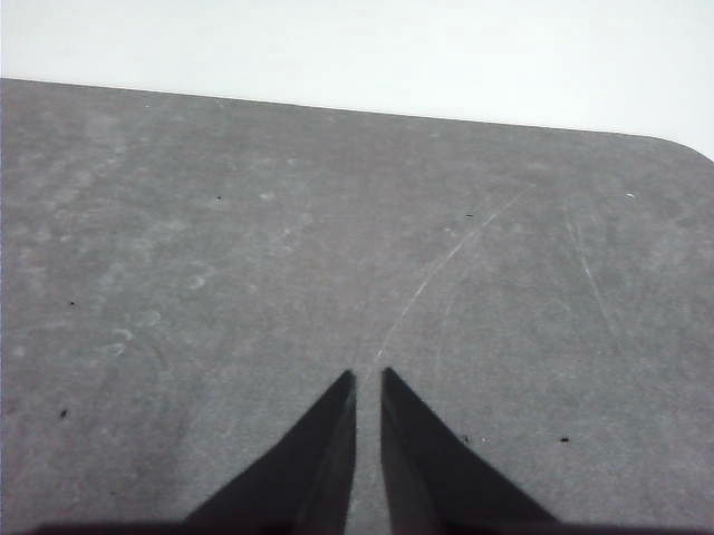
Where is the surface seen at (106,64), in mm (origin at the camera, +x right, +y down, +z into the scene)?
(-327, -256, 638)

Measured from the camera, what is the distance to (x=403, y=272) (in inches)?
14.71

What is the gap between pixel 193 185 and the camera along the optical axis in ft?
1.484

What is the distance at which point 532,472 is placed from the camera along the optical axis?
0.245 metres

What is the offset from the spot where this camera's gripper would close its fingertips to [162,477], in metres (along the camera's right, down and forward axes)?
(-0.090, 0.063, 0.097)

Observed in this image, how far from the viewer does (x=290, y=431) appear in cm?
9.1

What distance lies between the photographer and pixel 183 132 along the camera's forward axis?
0.555 metres

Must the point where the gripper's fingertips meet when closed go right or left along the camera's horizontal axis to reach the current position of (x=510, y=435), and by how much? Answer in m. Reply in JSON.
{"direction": "right", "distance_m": 0.074}

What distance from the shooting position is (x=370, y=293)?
1.142 ft

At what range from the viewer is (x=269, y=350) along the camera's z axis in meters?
0.292

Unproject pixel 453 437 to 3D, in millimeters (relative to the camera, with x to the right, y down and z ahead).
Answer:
(15, 30, 89)

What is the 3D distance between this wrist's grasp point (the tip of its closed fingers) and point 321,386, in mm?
157

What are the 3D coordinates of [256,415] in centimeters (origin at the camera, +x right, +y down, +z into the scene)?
(-5.5, 7.5, 25.3)

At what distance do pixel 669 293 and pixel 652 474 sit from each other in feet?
0.616

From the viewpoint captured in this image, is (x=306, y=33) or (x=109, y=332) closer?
(x=109, y=332)

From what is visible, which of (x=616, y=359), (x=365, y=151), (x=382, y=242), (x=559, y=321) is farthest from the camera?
(x=365, y=151)

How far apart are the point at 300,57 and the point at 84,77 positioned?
0.914 feet

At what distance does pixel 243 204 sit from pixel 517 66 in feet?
1.399

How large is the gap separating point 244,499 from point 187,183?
0.424 metres

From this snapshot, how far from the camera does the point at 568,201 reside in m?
0.516

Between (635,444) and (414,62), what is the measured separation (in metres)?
0.529

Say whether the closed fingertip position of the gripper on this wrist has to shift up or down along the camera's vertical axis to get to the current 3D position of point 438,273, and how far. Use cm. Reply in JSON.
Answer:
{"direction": "up", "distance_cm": 2.4}

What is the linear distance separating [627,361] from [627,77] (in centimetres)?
50.0

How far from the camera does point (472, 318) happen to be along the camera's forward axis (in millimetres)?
338

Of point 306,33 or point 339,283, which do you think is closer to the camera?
point 339,283

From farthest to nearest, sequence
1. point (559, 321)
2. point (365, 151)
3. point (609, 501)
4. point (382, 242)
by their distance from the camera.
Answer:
point (365, 151) → point (382, 242) → point (559, 321) → point (609, 501)

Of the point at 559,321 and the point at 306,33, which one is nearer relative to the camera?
the point at 559,321
